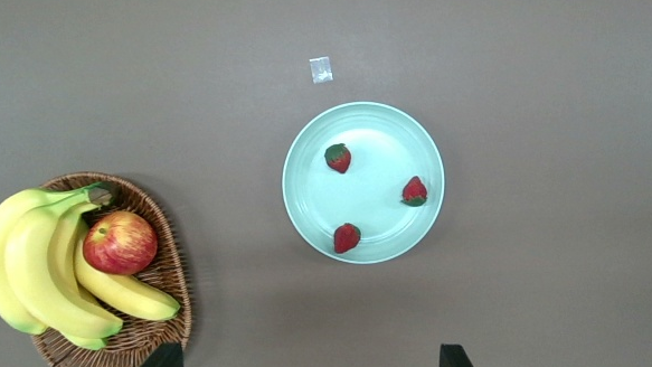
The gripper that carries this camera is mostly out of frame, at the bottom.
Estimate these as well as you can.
<question>Is the plate seen at (313, 209) beyond where the jaws end up after a 0.6 meters advance along their pointing direction? (Y/N)</question>
<answer>N</answer>
